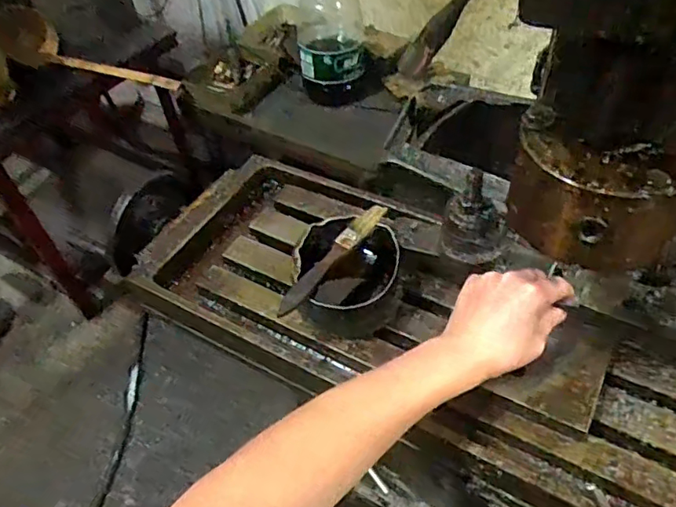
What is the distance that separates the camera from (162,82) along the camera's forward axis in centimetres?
130.2

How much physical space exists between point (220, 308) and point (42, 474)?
1202mm

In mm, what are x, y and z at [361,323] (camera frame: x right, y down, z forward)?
(22, 67, 533)

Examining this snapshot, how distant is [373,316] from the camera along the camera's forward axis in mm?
535

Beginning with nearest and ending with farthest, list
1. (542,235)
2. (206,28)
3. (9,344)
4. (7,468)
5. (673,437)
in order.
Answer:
1. (542,235)
2. (673,437)
3. (7,468)
4. (9,344)
5. (206,28)

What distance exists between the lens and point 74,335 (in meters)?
1.65

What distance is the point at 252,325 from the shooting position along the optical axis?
1.912ft

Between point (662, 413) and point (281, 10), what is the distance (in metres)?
1.77

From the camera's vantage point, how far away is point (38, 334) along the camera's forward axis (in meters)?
1.77

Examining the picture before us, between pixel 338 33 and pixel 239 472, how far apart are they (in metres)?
1.36

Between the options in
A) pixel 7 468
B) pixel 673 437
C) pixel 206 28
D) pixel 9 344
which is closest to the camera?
pixel 673 437

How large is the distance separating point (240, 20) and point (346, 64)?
2.618 ft

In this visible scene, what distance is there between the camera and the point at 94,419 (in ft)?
5.11

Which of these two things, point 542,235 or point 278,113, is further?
point 278,113

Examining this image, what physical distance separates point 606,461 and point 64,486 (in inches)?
56.04

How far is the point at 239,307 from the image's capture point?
0.59 metres

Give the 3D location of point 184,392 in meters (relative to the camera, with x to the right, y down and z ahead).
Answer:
(-0.426, 0.384, 1.536)

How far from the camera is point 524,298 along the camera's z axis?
0.43 meters

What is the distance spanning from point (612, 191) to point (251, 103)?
4.497ft

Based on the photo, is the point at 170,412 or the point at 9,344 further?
the point at 9,344

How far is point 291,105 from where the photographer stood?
1.60 meters

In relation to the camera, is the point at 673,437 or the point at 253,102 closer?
the point at 673,437

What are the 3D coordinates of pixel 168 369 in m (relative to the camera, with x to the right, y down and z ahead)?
(-0.470, 0.321, 1.538)
